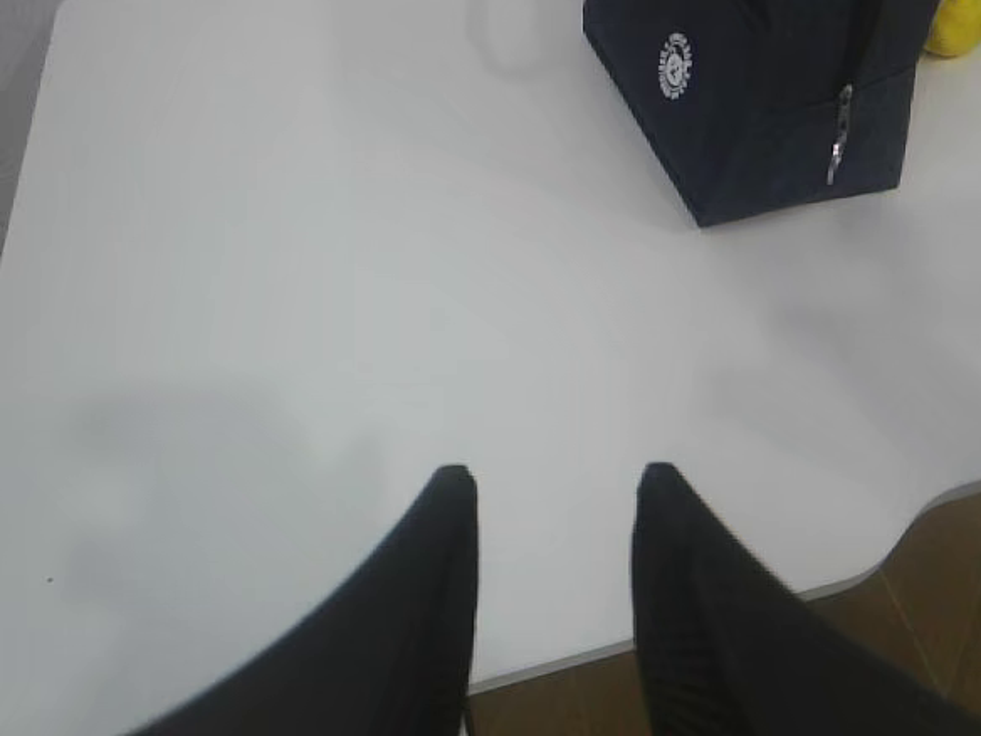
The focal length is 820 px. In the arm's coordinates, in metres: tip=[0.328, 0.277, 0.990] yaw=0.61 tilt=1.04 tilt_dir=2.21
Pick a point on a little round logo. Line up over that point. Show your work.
Little round logo: pixel (676, 66)
Going straight down, the gripper lands: below the image
Offset right in the image ≈ 0.063 m
Offset up in the image ≈ 0.332 m
Image right, in the arm's axes = (cos(yaw), sin(yaw)) = (cos(0.61), sin(0.61)) = (0.820, 0.573)
Image up, in the arm's axes = (-sin(yaw), cos(yaw)) = (-0.573, 0.820)
Move = offset right * image right + offset up * image up = 0.063 * (0.820, 0.573) + 0.332 * (-0.573, 0.820) = (-0.139, 0.308) m
New position = tip + move = (0.328, 0.277) + (-0.139, 0.308) = (0.189, 0.585) m
Length of the move = sqrt((-0.139)^2 + 0.308^2) = 0.338 m
Lined up already (within 0.02 m)? 0.338 >= 0.02, so no
